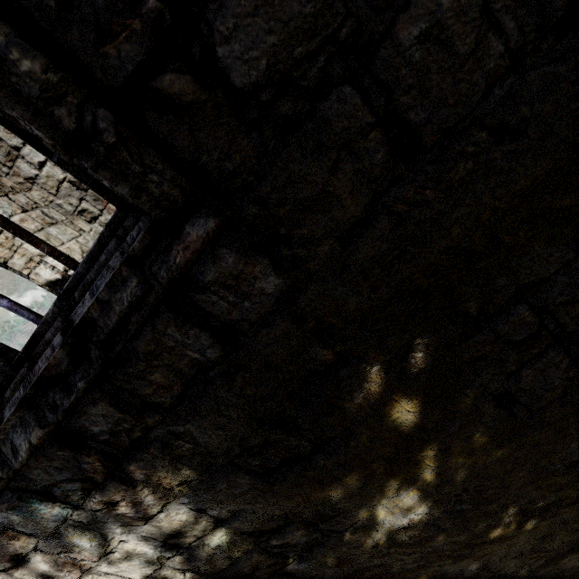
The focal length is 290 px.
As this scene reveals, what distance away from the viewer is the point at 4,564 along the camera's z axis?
1931 mm

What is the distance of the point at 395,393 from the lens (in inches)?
59.6

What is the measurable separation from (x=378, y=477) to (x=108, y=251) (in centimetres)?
199

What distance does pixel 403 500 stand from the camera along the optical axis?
78.8 inches

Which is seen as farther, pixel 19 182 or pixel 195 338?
pixel 19 182

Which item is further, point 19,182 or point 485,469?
point 19,182

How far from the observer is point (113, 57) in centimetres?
81

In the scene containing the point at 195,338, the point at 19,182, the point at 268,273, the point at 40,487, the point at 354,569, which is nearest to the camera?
the point at 268,273

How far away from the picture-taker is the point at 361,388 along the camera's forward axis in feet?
4.83

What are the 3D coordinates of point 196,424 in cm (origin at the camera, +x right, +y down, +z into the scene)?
(-48, 70, 150)

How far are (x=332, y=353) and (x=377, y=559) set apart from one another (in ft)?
7.37

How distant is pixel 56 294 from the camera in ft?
17.0

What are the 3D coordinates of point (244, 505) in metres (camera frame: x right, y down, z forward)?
(-0.29, 1.38, 1.85)

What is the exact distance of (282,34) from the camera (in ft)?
2.69

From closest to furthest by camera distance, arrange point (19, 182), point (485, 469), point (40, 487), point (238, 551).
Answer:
1. point (40, 487)
2. point (485, 469)
3. point (238, 551)
4. point (19, 182)

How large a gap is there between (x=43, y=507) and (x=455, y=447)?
2475mm

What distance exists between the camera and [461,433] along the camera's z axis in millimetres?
1720

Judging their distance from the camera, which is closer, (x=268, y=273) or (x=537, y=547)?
(x=268, y=273)

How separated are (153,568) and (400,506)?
1.86m

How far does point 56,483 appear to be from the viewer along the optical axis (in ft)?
5.26

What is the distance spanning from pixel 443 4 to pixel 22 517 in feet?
10.1

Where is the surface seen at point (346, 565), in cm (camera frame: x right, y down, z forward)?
(47, 227, 238)

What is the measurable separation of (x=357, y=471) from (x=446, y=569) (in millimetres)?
1883
